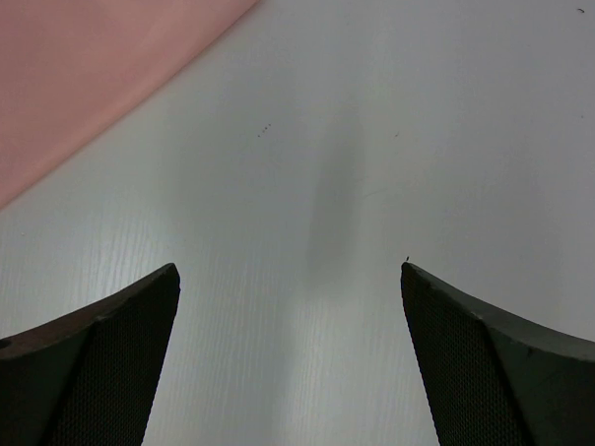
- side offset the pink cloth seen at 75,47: left by 0.165 meters
